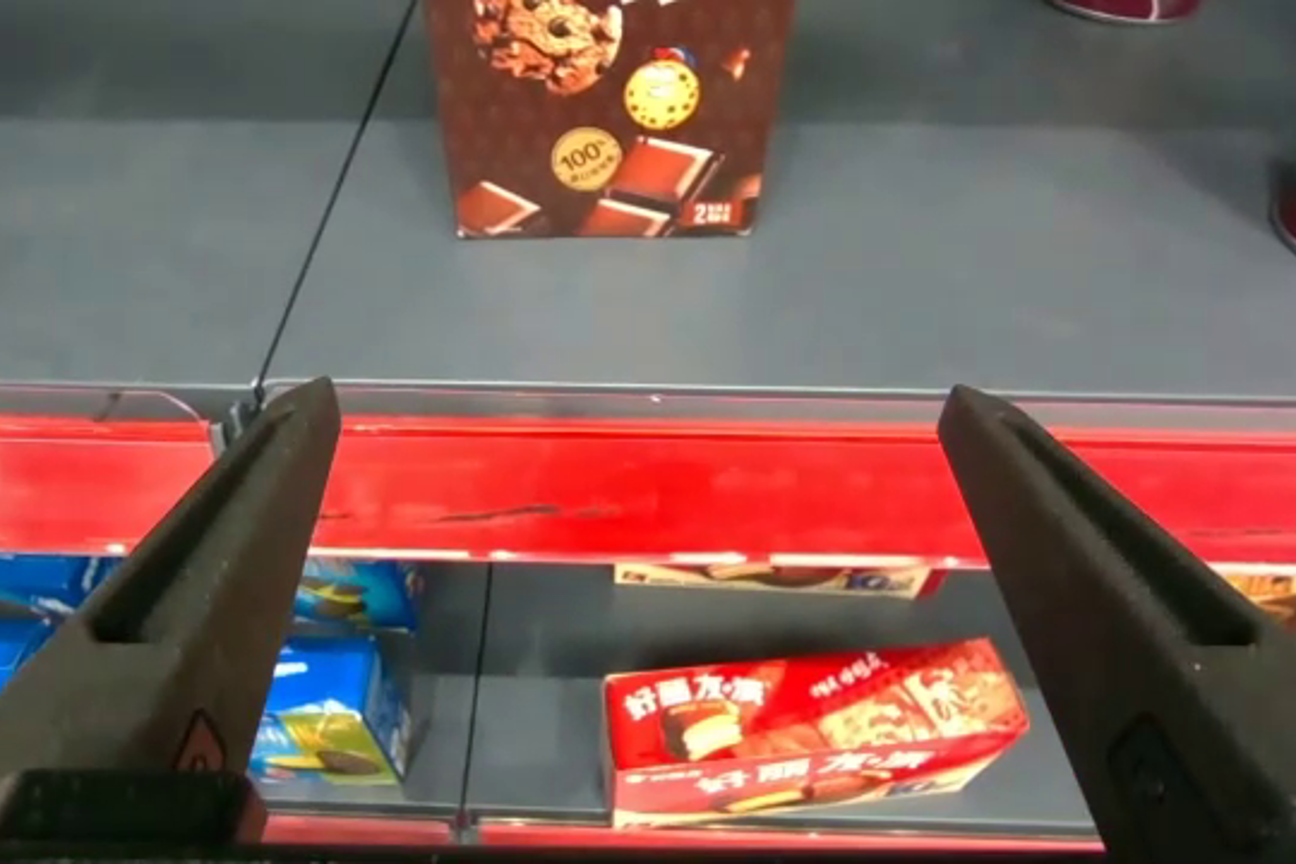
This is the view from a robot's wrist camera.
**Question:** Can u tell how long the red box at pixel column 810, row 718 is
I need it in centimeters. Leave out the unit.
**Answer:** 25.0

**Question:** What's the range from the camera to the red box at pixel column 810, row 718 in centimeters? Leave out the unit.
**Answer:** 46.7

